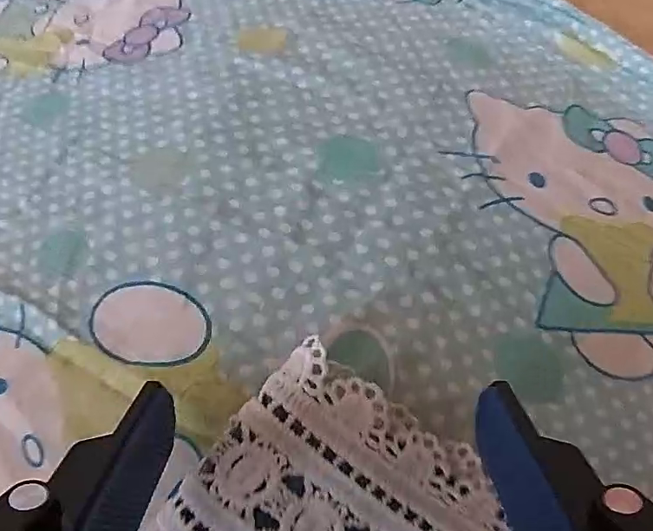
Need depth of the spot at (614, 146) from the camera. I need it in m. Roughly 0.179 m from the viewpoint.
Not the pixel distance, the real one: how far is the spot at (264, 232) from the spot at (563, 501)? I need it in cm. About 11.2 cm, straight-line.
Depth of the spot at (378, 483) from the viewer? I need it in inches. The spot at (378, 483) sits about 4.9 in away.
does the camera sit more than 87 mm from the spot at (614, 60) yes
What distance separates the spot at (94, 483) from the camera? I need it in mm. 74 mm.
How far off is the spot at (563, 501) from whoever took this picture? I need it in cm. The camera is 7.0 cm from the spot at (563, 501).
